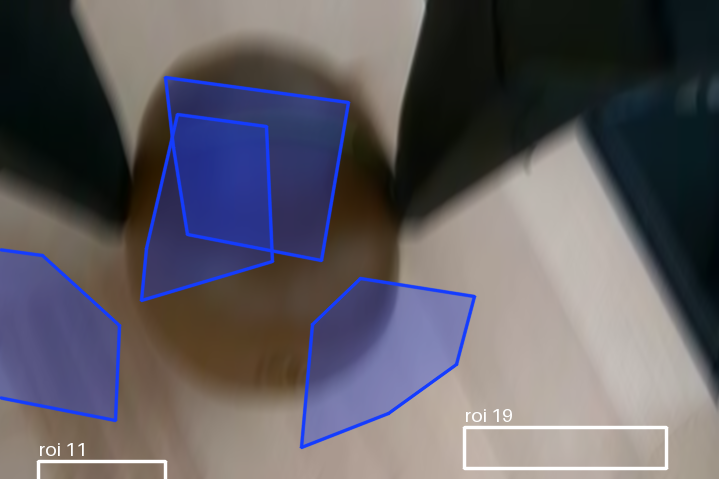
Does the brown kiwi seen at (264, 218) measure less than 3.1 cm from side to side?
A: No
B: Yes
A: No
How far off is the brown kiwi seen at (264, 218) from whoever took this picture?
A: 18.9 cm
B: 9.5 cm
B: 9.5 cm
